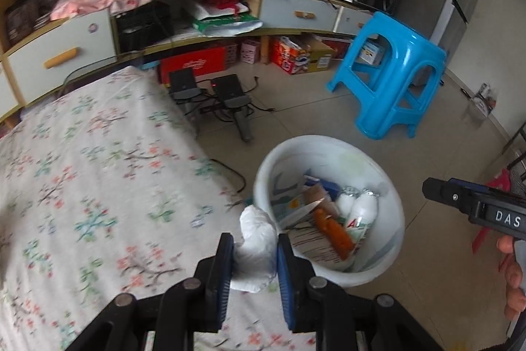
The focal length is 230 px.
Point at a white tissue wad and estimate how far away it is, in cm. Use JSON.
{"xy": [254, 255], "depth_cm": 10.6}
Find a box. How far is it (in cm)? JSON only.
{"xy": [301, 54], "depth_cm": 88.3}
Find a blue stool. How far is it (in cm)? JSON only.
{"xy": [409, 52], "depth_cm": 53.2}
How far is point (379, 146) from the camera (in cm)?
77.6
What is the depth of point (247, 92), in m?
0.829
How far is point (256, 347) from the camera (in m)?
0.133
